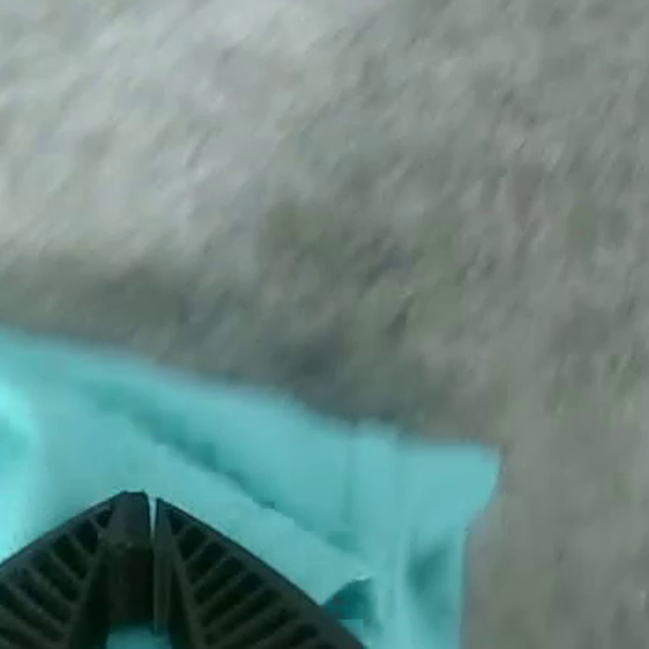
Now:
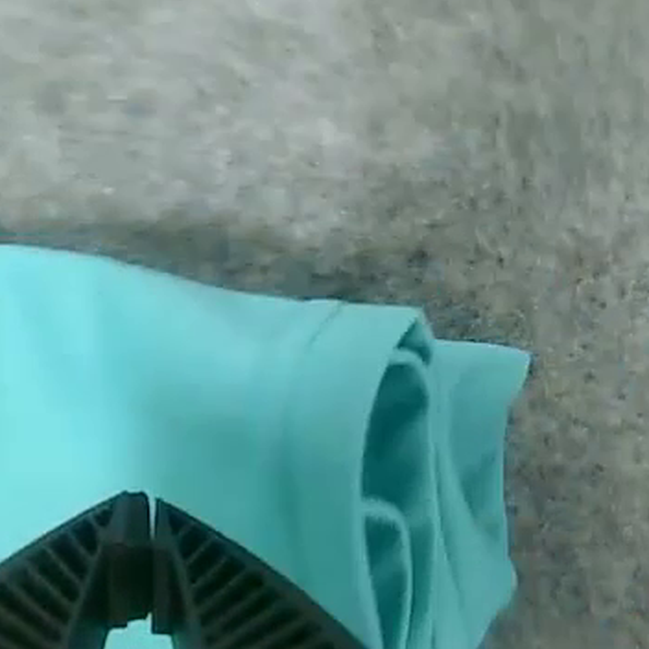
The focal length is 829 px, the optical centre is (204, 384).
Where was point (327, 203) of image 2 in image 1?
[301, 266]
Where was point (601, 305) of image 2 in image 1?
[590, 381]
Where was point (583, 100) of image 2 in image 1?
[603, 147]
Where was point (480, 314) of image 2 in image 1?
[457, 389]
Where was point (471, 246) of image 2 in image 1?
[457, 314]
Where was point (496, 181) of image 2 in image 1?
[494, 243]
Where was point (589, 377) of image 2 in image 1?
[564, 458]
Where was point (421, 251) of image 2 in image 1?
[400, 322]
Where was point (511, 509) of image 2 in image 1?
[469, 587]
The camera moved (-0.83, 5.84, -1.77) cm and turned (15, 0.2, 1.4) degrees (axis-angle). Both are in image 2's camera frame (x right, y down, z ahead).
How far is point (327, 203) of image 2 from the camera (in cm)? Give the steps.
Match in image 1: (301, 266)
Lens distortion: small
Corrected for the turn = (301, 266) rotated by (-15, -0.2, -1.4) degrees = (298, 482)
Shift in y = 482 - 203 = 279 px
Pixels from centre = 482 - 384 = 98 px
Depth = (focal length · move down - pixels from centre · move ahead) / shift = (829 · 5.84 - 98 · (-1.77)) / 279 = (4841.36 - (-173.46)) / 279 = 5014.82 / 279 = 18.0 cm
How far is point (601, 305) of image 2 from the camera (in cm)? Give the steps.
Match in image 1: (590, 381)
Lens distortion: small
Corrected for the turn = (590, 381) rotated by (-15, -0.2, -1.4) degrees = (602, 593)
Shift in y = 593 - 305 = 288 px
Pixels from centre = 593 - 384 = 209 px
Depth = (focal length · move down - pixels from centre · move ahead) / shift = (829 · 5.84 - 209 · (-1.77)) / 288 = (4841.36 - (-369.93)) / 288 = 5211.29 / 288 = 18.1 cm
